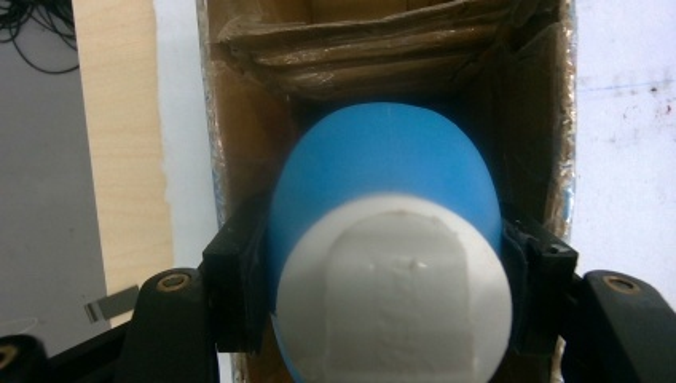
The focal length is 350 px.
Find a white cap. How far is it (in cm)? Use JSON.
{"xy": [396, 302], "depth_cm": 5.8}
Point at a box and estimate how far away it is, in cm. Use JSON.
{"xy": [471, 59], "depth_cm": 14.3}
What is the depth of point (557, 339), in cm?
7.8
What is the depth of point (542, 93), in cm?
9.9
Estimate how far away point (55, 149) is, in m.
1.04
